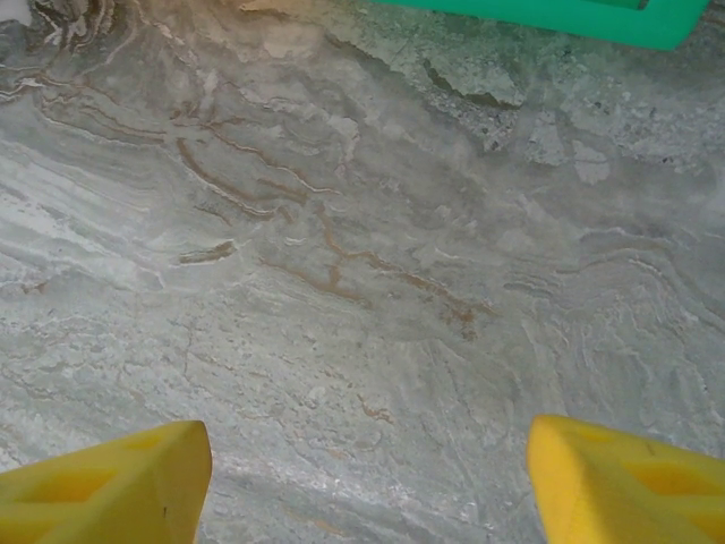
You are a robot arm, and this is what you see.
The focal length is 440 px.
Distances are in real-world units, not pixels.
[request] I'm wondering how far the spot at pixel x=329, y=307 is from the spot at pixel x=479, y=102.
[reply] ~0.096 m
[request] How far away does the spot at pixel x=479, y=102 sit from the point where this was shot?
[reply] ~0.165 m
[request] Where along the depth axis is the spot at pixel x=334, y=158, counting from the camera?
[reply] ~0.172 m
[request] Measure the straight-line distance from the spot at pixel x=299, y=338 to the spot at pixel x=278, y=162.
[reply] ~0.070 m
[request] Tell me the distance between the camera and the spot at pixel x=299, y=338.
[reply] ~0.170 m
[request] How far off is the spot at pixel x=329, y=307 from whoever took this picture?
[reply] ~0.169 m
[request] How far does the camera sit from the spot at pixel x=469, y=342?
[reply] ~0.161 m
